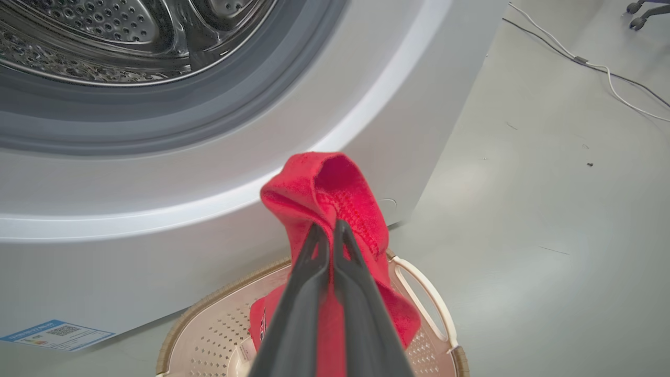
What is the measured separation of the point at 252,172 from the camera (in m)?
0.260

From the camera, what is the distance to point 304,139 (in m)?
0.251

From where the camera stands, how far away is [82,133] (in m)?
0.185

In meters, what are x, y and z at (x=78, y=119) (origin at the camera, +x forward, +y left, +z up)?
(0.178, 0.189, 0.059)

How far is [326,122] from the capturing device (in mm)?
245

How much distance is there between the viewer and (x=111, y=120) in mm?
189

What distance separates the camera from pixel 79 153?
19.1 cm

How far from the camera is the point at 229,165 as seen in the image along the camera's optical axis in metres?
0.248

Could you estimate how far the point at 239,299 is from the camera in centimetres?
30.2

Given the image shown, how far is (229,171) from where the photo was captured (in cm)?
25.1
